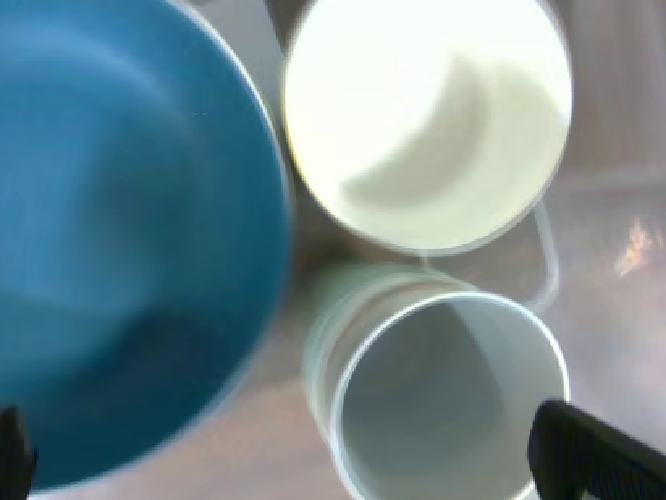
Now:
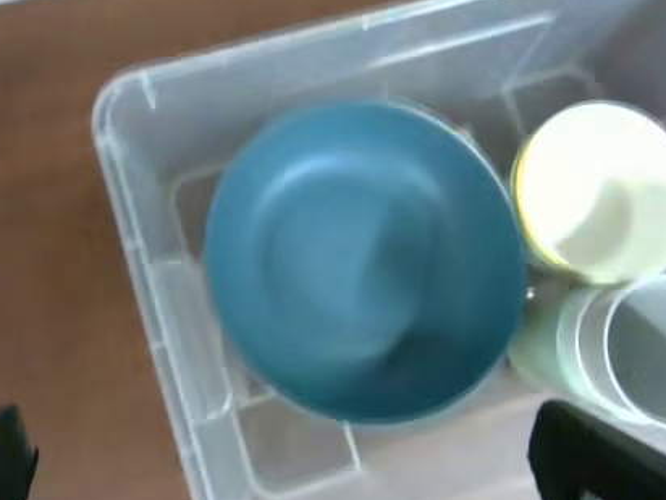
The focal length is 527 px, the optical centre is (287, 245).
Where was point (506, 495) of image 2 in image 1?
[294, 491]
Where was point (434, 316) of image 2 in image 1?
[175, 292]
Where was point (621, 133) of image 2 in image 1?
out of view
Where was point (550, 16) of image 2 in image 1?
out of view
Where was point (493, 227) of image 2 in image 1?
[251, 163]
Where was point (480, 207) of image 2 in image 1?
[233, 130]
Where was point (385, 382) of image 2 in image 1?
[88, 402]
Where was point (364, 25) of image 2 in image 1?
out of view
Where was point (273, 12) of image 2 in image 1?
out of view
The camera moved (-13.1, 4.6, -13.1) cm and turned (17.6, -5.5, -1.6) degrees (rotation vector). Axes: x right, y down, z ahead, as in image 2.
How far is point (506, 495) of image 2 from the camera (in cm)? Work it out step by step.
In image 1: (294, 491)
Lens distortion: small
Corrected for the turn = (294, 491) rotated by (-17.6, 5.5, 1.6) degrees = (342, 734)
Shift in y = 734 - 495 = 239 px
Pixels from centre = 734 - 245 = 489 px
Depth = (focal length × move down - pixels from centre × move ahead) / shift = (527 × 4.6 - 489 × (-13.1)) / 239 = (2424.2 - (-6405.9)) / 239 = 8830.1 / 239 = 36.9 cm
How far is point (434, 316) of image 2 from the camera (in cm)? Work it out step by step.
In image 1: (175, 292)
Lens distortion: small
Corrected for the turn = (175, 292) rotated by (-17.6, 5.5, 1.6) degrees = (217, 460)
Shift in x = 217 - 434 = -217 px
Pixels from centre = 217 - 287 = -70 px
Depth = (focal length × move right - pixels from centre × move ahead) / shift = (527 × (-13.1) - (-70) × (-13.1)) / (-217) = (-6903.7 - 917) / (-217) = -7820.7 / (-217) = 36.0 cm
